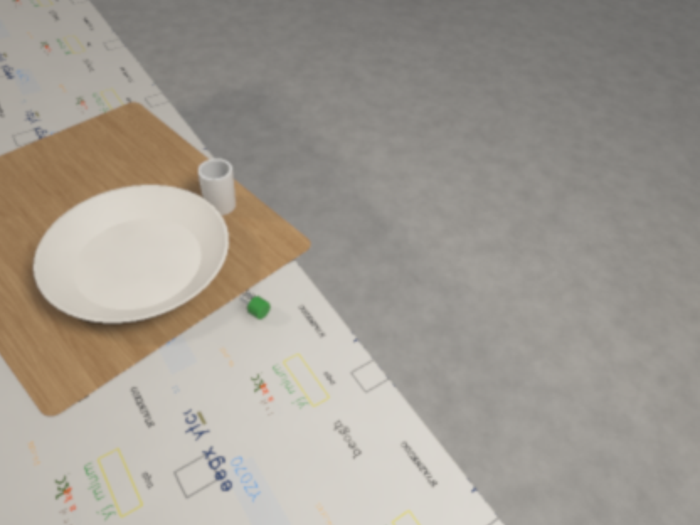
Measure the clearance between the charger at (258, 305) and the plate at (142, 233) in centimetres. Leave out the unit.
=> 4.6
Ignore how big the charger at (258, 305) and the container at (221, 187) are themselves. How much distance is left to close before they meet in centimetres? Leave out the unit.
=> 18.5
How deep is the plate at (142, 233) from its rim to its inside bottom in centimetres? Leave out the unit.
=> 3.2
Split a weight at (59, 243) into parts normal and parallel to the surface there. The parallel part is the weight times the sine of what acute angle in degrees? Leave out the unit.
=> 38
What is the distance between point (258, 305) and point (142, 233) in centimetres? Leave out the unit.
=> 25.2
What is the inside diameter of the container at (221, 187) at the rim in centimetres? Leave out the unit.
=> 4.5
